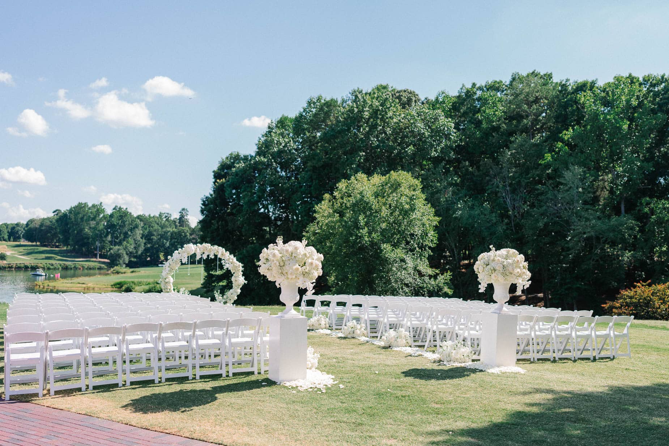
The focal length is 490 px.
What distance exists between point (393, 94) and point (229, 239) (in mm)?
14665

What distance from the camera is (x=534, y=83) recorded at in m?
28.7

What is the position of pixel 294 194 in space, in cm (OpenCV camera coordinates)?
(-240, -170, 2931)

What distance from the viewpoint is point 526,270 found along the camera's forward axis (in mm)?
8562

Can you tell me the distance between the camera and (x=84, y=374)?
6.51 metres

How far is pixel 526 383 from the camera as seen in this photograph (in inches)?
278

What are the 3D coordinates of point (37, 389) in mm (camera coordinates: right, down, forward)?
(-3757, 2097, 6211)

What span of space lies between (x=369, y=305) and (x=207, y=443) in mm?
7733

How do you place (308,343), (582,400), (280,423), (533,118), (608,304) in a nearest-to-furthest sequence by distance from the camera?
1. (280,423)
2. (582,400)
3. (308,343)
4. (608,304)
5. (533,118)

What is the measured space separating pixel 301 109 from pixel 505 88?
42.4 ft

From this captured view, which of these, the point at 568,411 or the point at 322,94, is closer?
the point at 568,411

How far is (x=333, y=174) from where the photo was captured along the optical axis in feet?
93.0

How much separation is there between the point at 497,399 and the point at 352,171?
20.5m

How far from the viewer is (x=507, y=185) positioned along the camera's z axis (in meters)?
27.0

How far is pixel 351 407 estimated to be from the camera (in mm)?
5836

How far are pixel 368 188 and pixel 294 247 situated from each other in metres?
15.0

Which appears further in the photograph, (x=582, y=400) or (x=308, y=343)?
(x=308, y=343)

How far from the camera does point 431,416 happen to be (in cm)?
551

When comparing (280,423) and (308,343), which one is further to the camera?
(308,343)

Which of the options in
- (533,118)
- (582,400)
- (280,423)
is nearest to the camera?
(280,423)

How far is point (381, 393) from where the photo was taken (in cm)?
648

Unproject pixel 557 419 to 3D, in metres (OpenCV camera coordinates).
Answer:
(2.46, 2.18, 5.44)

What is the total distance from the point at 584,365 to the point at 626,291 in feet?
42.4
